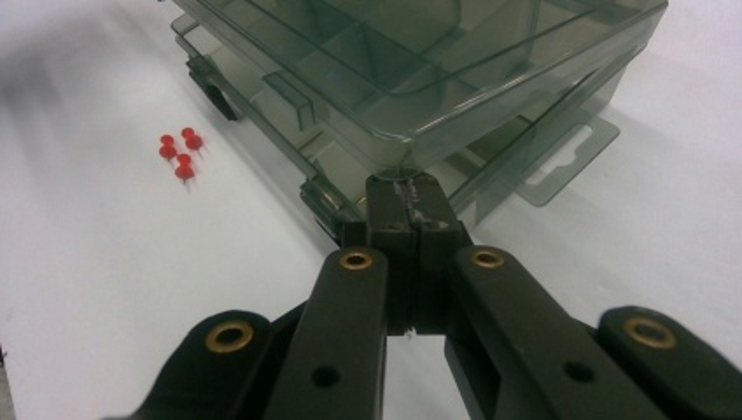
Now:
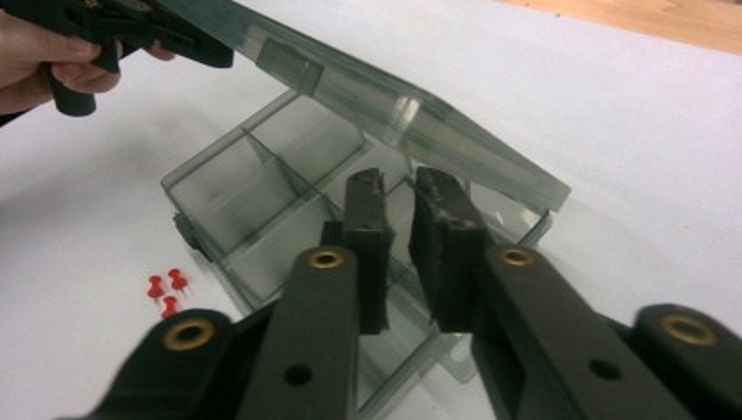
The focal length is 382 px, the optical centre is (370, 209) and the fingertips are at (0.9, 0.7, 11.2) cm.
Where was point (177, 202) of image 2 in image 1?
[190, 42]
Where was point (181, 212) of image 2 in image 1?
[196, 54]
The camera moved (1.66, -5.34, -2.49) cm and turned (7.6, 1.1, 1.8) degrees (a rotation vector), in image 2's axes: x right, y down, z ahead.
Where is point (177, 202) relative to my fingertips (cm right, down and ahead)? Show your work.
Match in image 1: (190, 42)
Lens distortion: small
Without the rotation = (190, 42) rotated by (-7.6, -1.1, -1.8) degrees = (185, 104)
Parallax in y = 104 - 202 = -98 px
Pixels from centre = 104 - 209 = -105 px
Depth = (focal length * move down - pixels from centre * move ahead) / parallax = (382 * (-5.34) - (-105) * (-2.49)) / (-98) = (-2039.88 - 261.45) / (-98) = -2301.33 / (-98) = 23.5 cm
Right of the camera = (x - centre x) * depth / focal length = (177 - 370) * 23.5 / 382 = -11.9 cm
Down from the camera = (y - centre y) * depth / focal length = (202 - 209) * 23.5 / 382 = -0.4 cm
From the fingertips = (right, down, depth) - fingertips = (-11.9, -0.4, 23.5) - (0.9, 0.7, 11.2) = (-12.8, -1.1, 12.3) cm
If I closed now, would that point be between the fingertips? no
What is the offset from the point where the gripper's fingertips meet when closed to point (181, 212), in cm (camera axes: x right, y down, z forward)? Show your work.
Match in image 1: (196, 54)
Lens distortion: small
Without the rotation = (196, 54) rotated by (-7.6, -1.1, -1.8) degrees = (191, 115)
Parallax in y = 115 - 212 = -97 px
Pixels from centre = 115 - 209 = -94 px
Depth = (focal length * move down - pixels from centre * move ahead) / parallax = (382 * (-5.34) - (-94) * (-2.49)) / (-97) = (-2039.88 - 234.06) / (-97) = -2273.94 / (-97) = 23.4 cm
Right of the camera = (x - centre x) * depth / focal length = (181 - 370) * 23.4 / 382 = -11.6 cm
Down from the camera = (y - centre y) * depth / focal length = (212 - 209) * 23.4 / 382 = 0.2 cm
From the fingertips = (right, down, depth) - fingertips = (-11.6, 0.2, 23.4) - (0.9, 0.7, 11.2) = (-12.5, -0.5, 12.2) cm
If I closed now, would that point be between the fingertips? no
